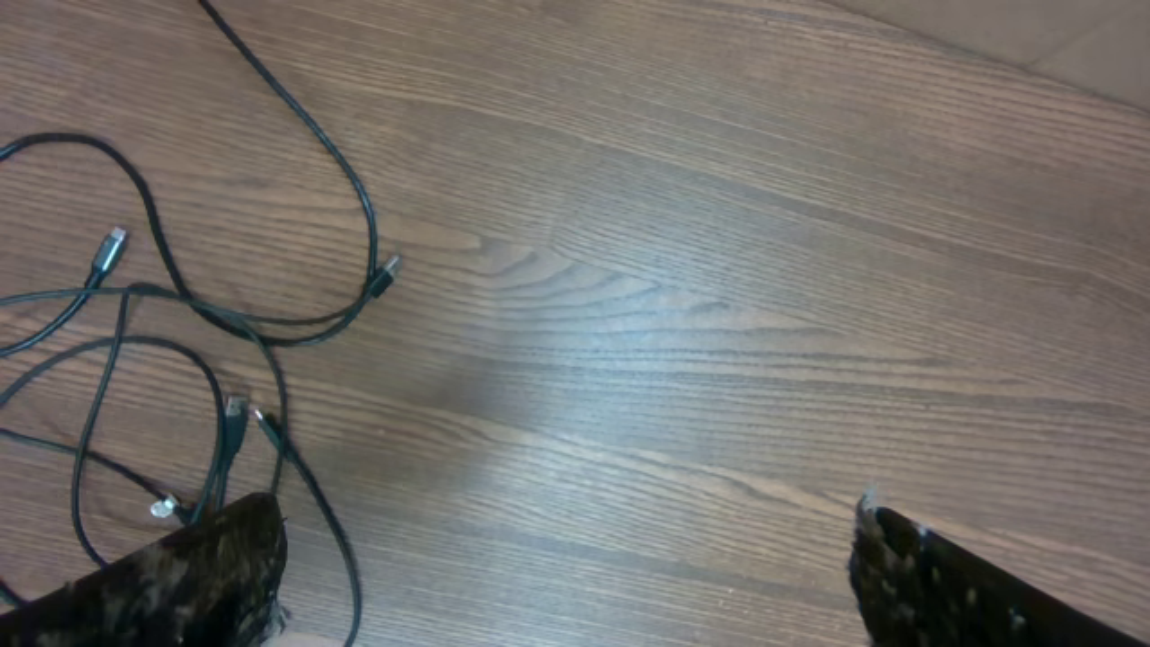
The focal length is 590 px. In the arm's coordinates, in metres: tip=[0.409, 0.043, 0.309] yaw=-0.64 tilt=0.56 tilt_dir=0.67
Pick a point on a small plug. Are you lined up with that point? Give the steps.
Small plug: pixel (110, 252)
Going straight down, the gripper lands at: (500, 409)
Error right in the picture ≈ -0.249 m
Error up in the picture ≈ 0.099 m
Picture right, in the arm's axes = (cos(yaw), sin(yaw)) = (cos(-0.64), sin(-0.64)) = (0.802, -0.597)
Picture up, in the arm's axes = (-sin(yaw), cos(yaw)) = (0.597, 0.802)
Move = error right × picture right + error up × picture up = -0.249 × (0.802, -0.597) + 0.099 × (0.597, 0.802) = (-0.141, 0.228) m
Target = tip + move = (0.409, 0.043) + (-0.141, 0.228) = (0.268, 0.271) m
Distance to move = √((-0.141)² + 0.228²) = 0.268 m
Lined up (within 0.02 m)? 0.268 ≥ 0.02, so no
